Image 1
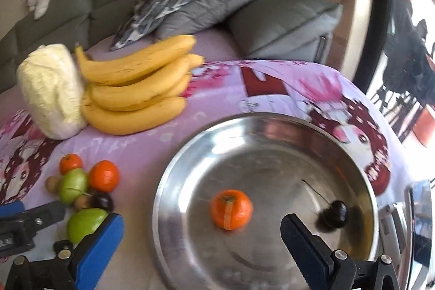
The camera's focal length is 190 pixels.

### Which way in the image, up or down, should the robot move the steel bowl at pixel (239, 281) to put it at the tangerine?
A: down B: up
B

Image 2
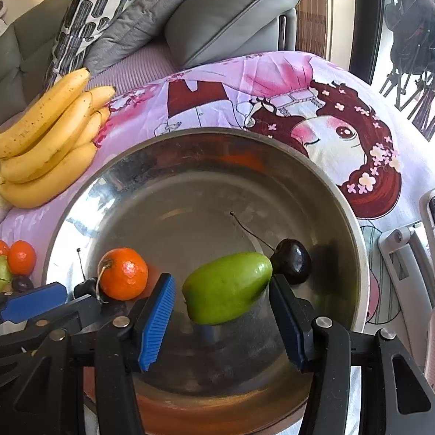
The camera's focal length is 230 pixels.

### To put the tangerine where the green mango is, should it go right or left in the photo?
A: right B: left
A

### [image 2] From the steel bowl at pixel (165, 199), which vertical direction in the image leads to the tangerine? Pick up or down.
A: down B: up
A

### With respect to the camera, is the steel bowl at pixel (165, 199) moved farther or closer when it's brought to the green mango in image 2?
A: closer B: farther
A

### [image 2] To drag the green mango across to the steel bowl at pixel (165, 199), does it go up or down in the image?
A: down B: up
B

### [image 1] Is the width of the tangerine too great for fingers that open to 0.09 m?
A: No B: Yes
A

